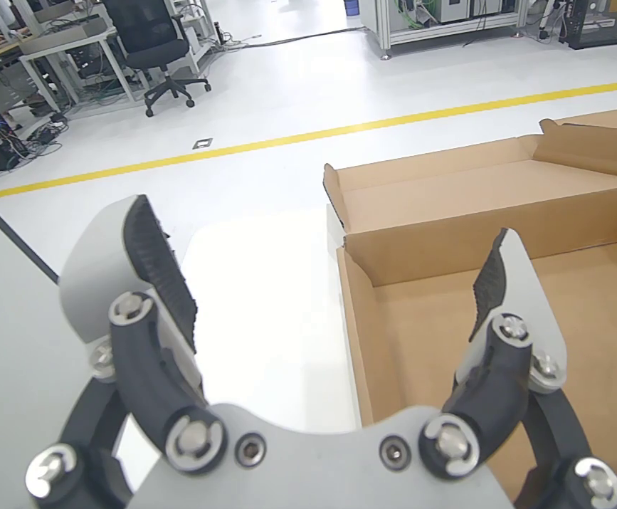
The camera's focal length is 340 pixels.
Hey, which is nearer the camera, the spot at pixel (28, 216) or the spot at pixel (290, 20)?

The spot at pixel (28, 216)

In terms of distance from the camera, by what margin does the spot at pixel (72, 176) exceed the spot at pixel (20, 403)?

1.97 m

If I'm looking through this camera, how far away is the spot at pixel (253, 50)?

3.69 m

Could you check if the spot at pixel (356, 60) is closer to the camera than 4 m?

Yep

